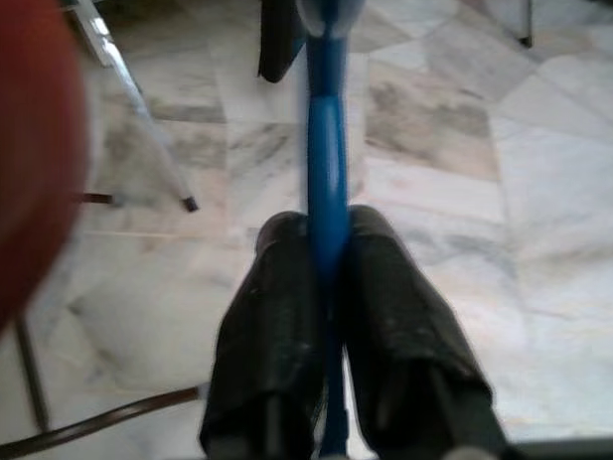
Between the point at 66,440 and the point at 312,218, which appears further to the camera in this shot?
the point at 66,440

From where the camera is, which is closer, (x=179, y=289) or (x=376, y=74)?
(x=179, y=289)

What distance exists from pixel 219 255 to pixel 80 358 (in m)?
0.30

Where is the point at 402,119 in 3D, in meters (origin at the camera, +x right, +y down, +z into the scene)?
(0.239, -0.273, 0.996)

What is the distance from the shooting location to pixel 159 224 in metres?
0.85

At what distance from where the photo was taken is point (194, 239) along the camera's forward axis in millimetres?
827

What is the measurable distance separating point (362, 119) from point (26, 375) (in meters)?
0.83

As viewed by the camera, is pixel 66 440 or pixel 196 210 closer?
pixel 66 440

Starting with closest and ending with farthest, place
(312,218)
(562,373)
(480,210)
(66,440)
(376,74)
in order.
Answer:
(312,218) < (66,440) < (562,373) < (480,210) < (376,74)

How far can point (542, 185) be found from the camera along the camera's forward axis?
889 mm

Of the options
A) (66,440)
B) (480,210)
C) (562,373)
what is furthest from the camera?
(480,210)

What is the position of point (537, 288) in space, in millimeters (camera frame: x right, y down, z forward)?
(445, 113, 775)

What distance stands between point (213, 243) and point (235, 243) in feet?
0.15

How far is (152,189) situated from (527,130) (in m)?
0.89

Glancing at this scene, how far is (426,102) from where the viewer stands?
102.5 centimetres

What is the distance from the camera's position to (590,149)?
940 mm

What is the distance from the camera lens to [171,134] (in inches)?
38.42

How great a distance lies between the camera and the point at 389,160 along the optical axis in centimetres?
92.7

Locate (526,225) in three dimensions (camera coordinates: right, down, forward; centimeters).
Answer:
(45.9, -1.0, 84.1)

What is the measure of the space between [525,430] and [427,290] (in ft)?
2.40

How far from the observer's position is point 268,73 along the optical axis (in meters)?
1.01

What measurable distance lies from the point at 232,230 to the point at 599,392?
2.334 ft

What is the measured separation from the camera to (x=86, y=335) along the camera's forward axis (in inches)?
29.48
